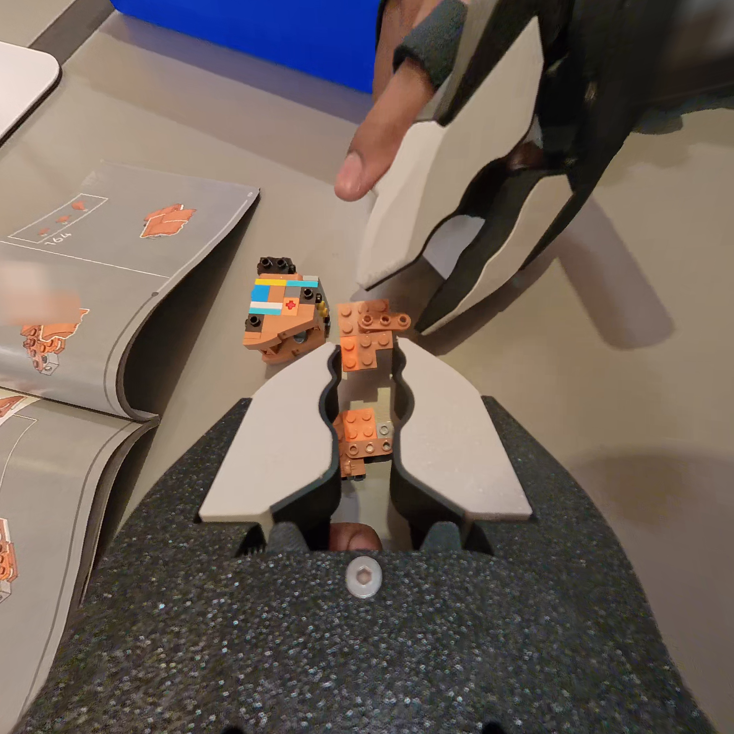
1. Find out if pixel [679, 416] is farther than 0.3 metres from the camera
No.
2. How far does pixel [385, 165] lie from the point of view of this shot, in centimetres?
11.5 centimetres.
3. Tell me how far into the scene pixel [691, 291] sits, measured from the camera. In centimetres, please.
17.8 centimetres.
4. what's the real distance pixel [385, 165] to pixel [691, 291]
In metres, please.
0.193 metres.
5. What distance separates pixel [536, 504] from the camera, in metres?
0.065 metres.
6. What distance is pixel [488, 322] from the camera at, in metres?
0.179 metres.
